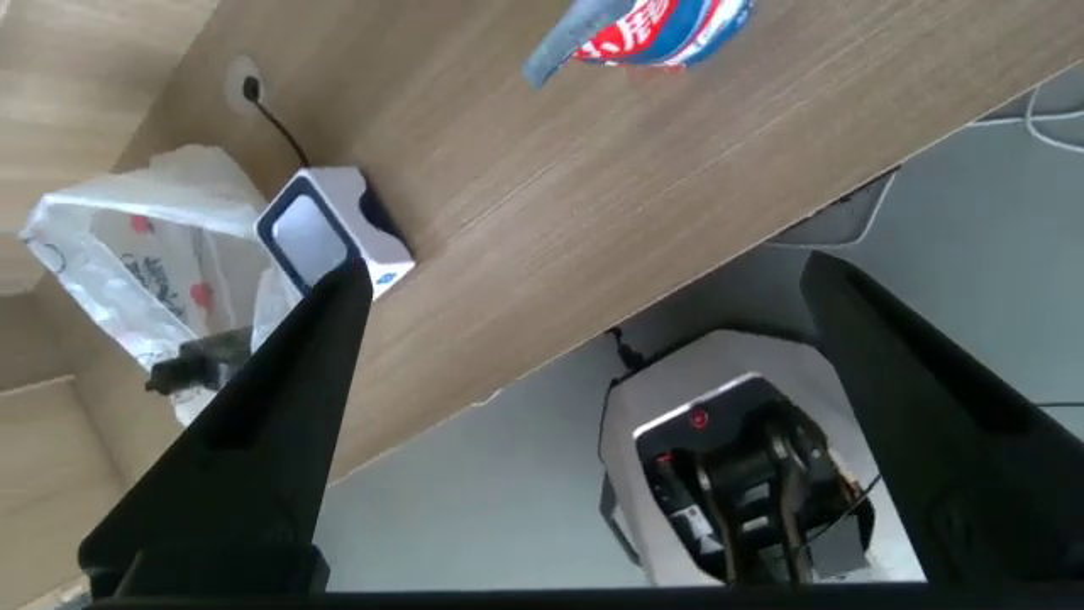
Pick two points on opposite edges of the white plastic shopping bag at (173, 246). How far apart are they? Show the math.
Physical size ≈ 21.5 cm
Endpoints: (71, 295), (263, 205)
Size in pixels = √((263 - 71)² + (295 - 205)²) = 212 px
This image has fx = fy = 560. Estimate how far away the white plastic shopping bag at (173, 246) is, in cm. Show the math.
Depth = focal length · physical size / size in pixels = 560 · 21.5 / 212 = 56.8 cm
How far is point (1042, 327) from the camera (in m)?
0.944
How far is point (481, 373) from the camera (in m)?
0.503
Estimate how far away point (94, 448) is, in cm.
82.3
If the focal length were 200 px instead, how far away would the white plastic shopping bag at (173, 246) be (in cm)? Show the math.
Depth = focal length · physical size / size in pixels = 200 · 21.5 / 212 = 20.3 cm
